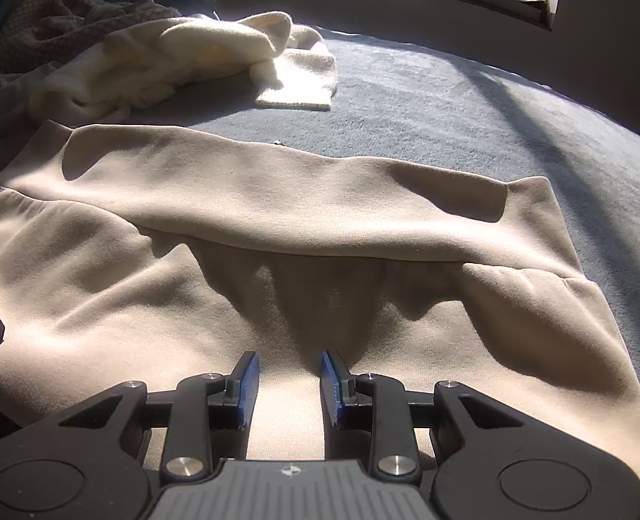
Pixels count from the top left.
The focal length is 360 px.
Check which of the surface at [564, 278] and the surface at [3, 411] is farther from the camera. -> surface at [564, 278]
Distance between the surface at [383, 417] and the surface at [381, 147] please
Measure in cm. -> 29.1
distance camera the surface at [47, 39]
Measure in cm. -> 35.0
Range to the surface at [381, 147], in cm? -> 32.6
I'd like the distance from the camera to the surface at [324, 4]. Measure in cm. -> 124.5
